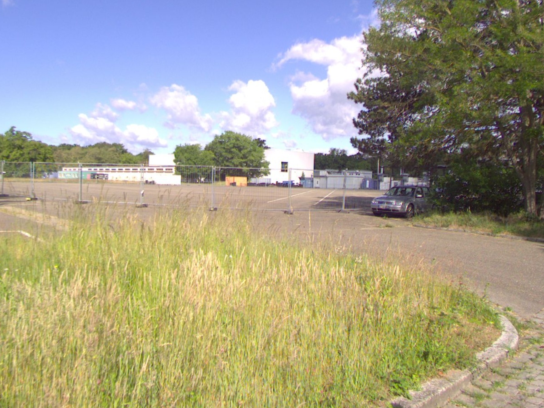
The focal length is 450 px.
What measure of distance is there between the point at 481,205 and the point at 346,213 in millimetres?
5477

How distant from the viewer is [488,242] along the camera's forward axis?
40.9ft

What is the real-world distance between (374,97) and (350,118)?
220 cm

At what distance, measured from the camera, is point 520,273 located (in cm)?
830

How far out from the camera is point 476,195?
66.9 ft

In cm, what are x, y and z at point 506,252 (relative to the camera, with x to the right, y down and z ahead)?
(520, 104, 1064)

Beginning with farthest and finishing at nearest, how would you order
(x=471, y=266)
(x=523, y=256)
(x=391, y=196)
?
(x=391, y=196) → (x=523, y=256) → (x=471, y=266)

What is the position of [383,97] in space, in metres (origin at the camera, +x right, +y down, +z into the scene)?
(5.95, -5.50, 24.76)

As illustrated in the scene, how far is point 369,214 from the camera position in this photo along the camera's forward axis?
2134cm

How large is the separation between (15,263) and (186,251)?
192 cm

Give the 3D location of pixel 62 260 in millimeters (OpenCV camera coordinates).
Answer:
(-2274, 592, 4733)

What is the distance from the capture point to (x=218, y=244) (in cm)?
558

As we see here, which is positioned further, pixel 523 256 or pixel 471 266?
pixel 523 256

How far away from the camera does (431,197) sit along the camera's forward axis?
19.2 meters

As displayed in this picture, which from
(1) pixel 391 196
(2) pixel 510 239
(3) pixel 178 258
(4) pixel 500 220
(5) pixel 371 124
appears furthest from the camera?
(5) pixel 371 124

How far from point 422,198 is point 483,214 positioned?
458cm

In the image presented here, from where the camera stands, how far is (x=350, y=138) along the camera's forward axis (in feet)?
84.0

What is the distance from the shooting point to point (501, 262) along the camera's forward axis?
9330 millimetres

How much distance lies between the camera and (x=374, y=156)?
24373mm

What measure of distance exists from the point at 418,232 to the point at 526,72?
5.83 meters

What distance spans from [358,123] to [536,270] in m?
19.8

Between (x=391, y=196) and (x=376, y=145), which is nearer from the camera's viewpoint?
(x=391, y=196)

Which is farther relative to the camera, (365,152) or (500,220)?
(365,152)
